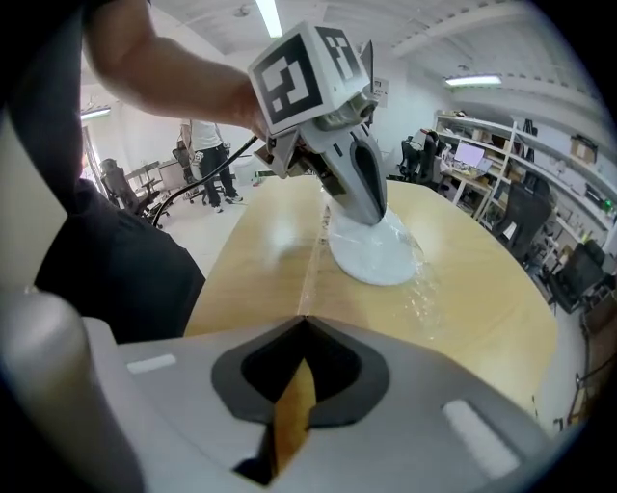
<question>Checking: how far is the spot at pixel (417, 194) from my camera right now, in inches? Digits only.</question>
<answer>15</answer>
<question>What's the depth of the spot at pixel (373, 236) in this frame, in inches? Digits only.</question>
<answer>6</answer>
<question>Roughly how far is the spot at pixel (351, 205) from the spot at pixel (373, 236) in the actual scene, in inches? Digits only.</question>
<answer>2</answer>
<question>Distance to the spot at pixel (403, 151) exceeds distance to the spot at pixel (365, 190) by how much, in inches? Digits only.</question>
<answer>87</answer>
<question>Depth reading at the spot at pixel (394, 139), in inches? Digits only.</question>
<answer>93</answer>
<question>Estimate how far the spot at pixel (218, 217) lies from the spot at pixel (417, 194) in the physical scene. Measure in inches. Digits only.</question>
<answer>89</answer>
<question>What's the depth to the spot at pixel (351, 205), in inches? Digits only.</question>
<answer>6</answer>
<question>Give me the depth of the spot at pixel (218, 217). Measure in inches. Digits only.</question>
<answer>76</answer>
